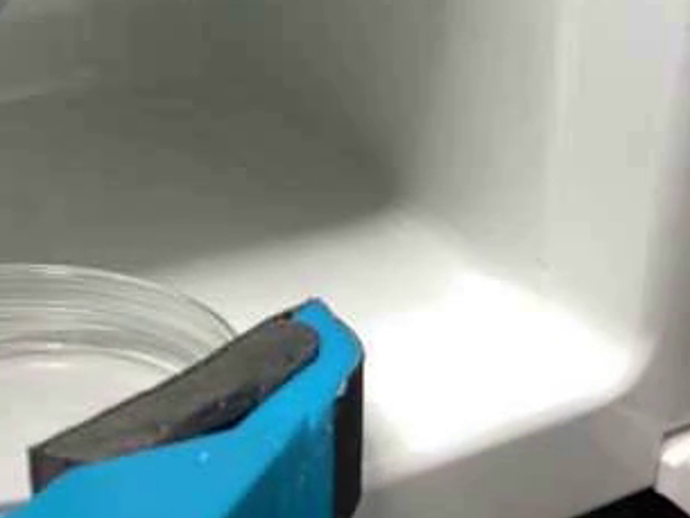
pixel (23, 12) z-depth = 17 inches
pixel (157, 37) z distance from camera = 18 inches
distance from pixel (23, 12) to pixel (157, 37) = 2 inches
pixel (114, 12) observed depth = 17 inches
